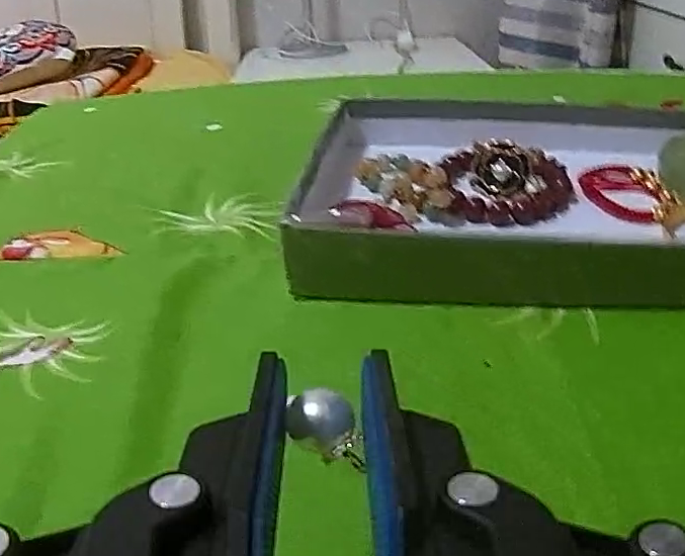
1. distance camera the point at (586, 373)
Around 8.1 in
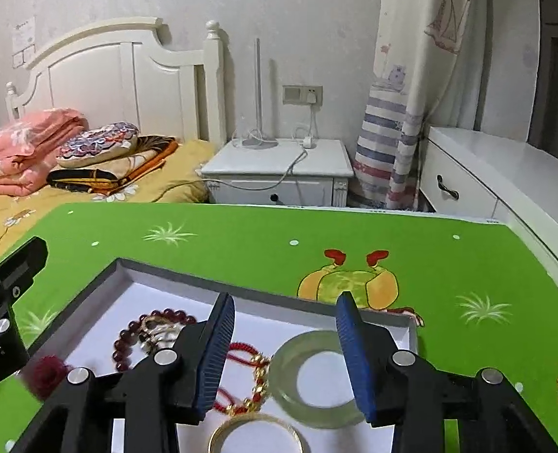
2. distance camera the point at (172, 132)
Around 52.8 in
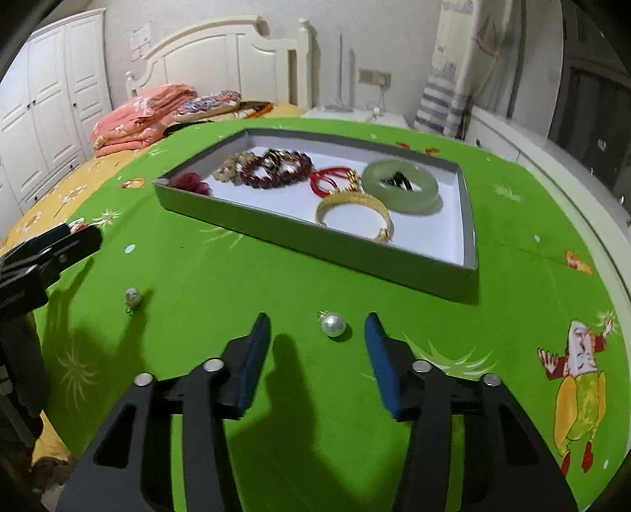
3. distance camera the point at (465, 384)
Around 2.6 in
